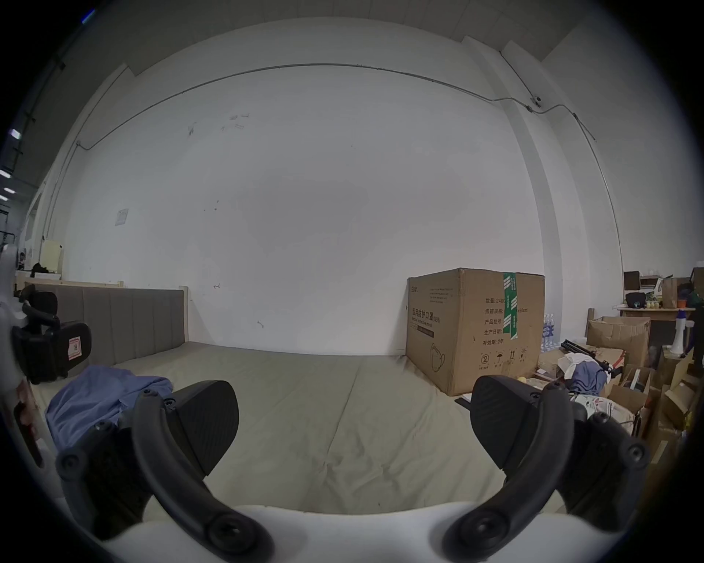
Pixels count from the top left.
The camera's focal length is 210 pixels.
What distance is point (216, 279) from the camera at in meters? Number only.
1.21

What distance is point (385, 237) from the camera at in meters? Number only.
1.31

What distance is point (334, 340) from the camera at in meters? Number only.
1.26

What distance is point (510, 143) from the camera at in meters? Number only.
1.47

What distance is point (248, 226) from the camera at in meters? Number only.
1.25

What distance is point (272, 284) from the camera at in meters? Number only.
1.25

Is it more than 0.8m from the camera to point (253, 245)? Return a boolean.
True

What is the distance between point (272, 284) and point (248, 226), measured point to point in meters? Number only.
0.43

